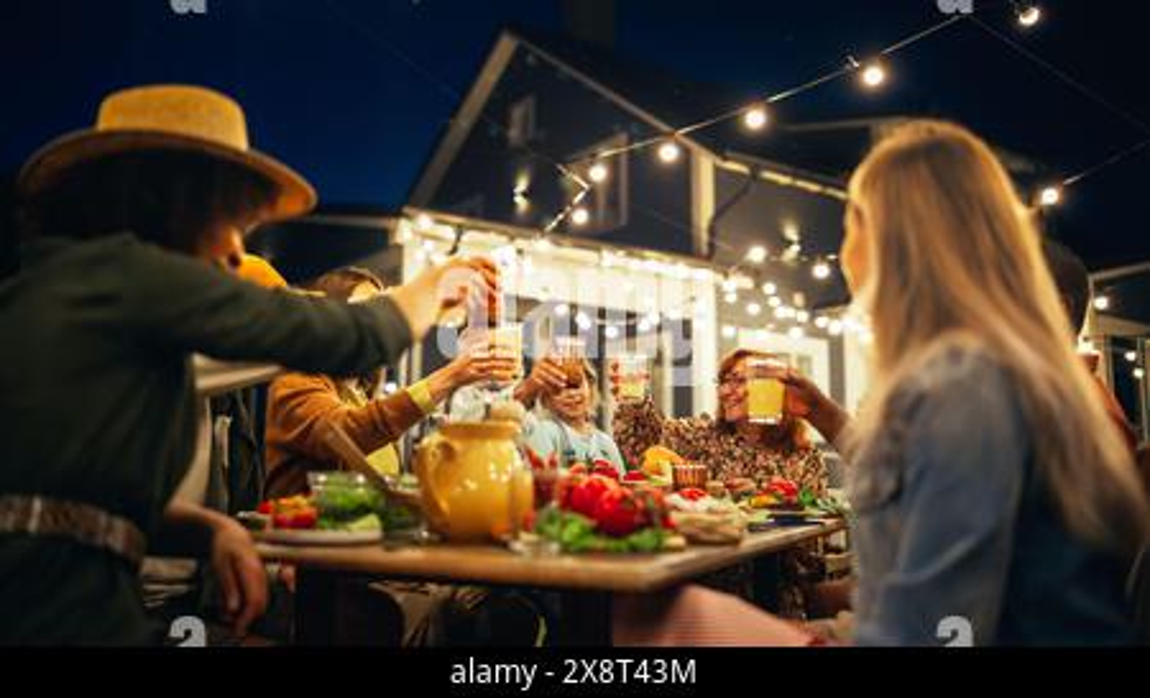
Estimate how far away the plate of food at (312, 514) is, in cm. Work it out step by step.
Opposite edges: (238, 514), (382, 514)
Physical span ≈ 35.0 cm
Span in the image = 382 − 238 = 144 px
Focal length ≈ 840 px
Depth = focal length × physical span ÷ span in the image = 840 × 35.0 ÷ 144 = 204.2 cm
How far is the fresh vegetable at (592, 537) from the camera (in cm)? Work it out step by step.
Opposite edges: (534, 524), (665, 547)
Physical span ≈ 29.1 cm
Span in the image = √((665 − 534)² + (547 − 524)²) = 133 px
Depth = focal length × physical span ÷ span in the image = 840 × 29.1 ÷ 133 = 183.8 cm
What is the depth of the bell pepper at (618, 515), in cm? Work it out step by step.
Opposite edges: (593, 520), (639, 506)
Physical span ≈ 10.9 cm
Span in the image = √((639 − 593)² + (520 − 506)²) = 48 px
Depth = focal length × physical span ÷ span in the image = 840 × 10.9 ÷ 48 = 190.8 cm
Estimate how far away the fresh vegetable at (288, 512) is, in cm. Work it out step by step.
Opposite edges: (259, 513), (315, 505)
Physical span ≈ 13.6 cm
Span in the image = √((315 − 259)² + (513 − 505)²) = 57 px
Depth = focal length × physical span ÷ span in the image = 840 × 13.6 ÷ 57 = 200.4 cm
